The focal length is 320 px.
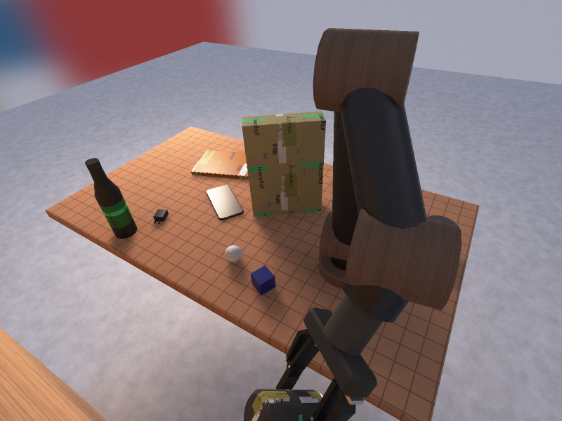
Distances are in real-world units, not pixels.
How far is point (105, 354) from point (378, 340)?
1404mm

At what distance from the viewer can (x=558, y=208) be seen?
2149mm

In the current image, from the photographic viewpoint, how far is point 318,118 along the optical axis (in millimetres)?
764

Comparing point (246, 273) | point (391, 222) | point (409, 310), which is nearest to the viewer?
point (391, 222)

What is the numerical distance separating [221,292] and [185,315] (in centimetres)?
103.9

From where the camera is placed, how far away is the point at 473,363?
1405 mm

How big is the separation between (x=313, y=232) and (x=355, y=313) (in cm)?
48.8

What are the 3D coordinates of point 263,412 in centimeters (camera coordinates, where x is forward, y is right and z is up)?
(41.9, -2.3, -26.5)

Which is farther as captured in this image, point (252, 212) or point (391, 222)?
point (252, 212)

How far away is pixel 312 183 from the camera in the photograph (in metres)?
0.87

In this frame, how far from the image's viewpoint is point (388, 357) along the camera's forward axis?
0.61 m

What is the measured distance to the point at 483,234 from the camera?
199.6 cm

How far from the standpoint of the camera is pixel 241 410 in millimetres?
1302

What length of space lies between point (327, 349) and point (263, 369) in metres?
1.15

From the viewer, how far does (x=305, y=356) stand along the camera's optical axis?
46.9 centimetres

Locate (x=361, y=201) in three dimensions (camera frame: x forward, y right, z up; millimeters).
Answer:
(386, 97, 11)

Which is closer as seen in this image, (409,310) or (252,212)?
(409,310)

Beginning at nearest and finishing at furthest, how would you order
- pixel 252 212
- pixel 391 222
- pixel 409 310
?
pixel 391 222 → pixel 409 310 → pixel 252 212

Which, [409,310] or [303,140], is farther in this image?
[303,140]

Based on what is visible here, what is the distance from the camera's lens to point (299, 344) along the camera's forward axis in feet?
1.59

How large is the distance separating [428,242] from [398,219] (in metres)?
0.04

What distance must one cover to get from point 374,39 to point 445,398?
1.46 meters

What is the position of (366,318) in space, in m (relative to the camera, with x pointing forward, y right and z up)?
(0.384, 0.102, -0.130)
